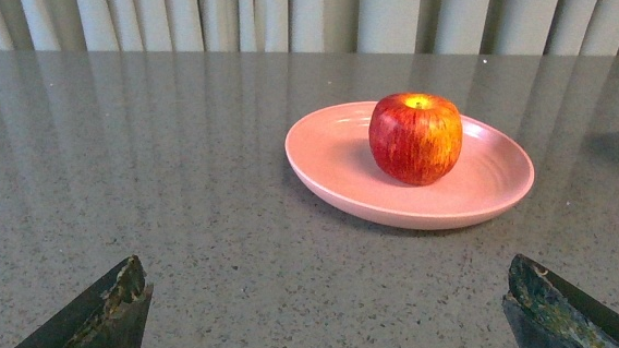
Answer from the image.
the apple distance from lens (millimeters): 311
the shallow pink plate depth (from camera) (millimeters): 396
the apple width estimate (millimeters): 68
